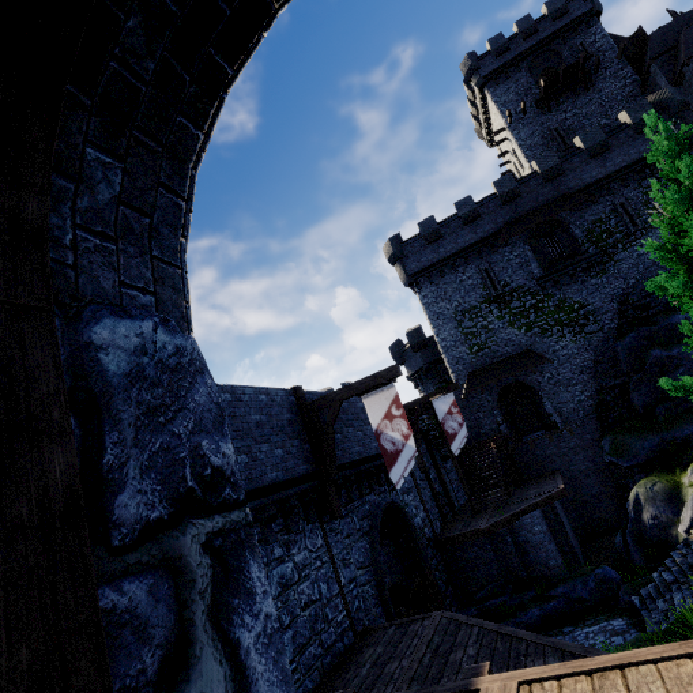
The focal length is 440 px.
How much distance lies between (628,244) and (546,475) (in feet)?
51.7

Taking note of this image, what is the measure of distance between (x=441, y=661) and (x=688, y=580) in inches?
376

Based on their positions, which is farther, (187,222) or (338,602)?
(338,602)

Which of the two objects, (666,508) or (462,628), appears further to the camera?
(666,508)

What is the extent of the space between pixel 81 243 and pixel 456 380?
31.2m

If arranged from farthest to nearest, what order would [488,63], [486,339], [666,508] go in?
[488,63]
[486,339]
[666,508]

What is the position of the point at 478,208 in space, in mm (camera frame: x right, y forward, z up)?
(9700, 31744, 10113)

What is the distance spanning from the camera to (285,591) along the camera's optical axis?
1017cm

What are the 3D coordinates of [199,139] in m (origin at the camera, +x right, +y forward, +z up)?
(-0.70, 2.07, 0.99)

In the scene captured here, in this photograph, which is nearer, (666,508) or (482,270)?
(666,508)

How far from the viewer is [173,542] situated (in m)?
1.42

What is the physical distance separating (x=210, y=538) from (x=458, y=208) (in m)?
33.3

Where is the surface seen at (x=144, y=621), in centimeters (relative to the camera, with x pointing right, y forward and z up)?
(-57, 124, -77)

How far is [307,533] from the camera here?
467 inches

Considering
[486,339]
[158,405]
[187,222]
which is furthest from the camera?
[486,339]

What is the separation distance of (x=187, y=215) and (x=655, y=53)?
1662 inches

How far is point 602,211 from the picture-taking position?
28.7m

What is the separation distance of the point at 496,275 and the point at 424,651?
26.1 m

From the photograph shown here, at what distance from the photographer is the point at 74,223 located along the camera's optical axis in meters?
1.56

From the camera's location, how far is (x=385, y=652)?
10.2 metres

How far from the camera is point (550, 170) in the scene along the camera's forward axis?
97.1 feet

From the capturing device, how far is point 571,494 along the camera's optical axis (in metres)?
27.4

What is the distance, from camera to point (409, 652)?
9.77m
